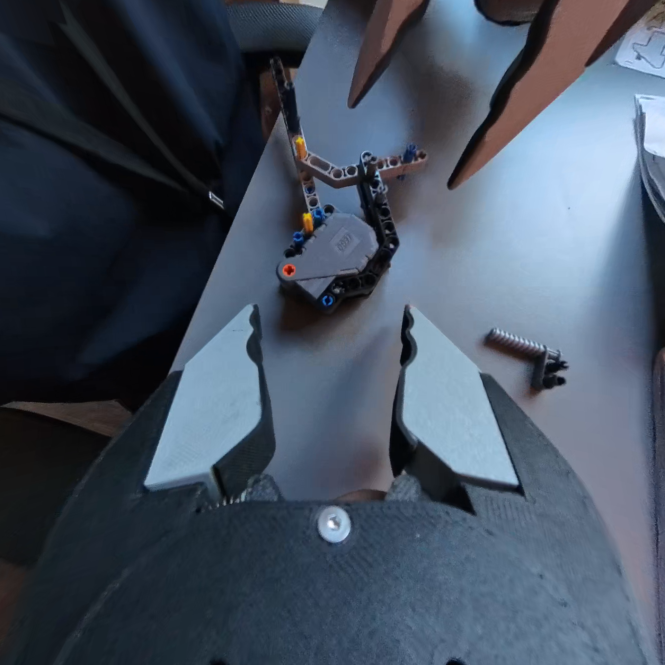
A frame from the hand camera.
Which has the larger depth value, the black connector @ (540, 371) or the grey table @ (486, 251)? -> Farther: the grey table
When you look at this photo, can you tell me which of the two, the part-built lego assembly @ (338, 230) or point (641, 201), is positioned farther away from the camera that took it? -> That's point (641, 201).
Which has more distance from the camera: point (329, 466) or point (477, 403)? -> Point (329, 466) is further.
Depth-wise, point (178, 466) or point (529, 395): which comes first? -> Should be point (178, 466).
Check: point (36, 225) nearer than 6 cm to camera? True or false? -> False
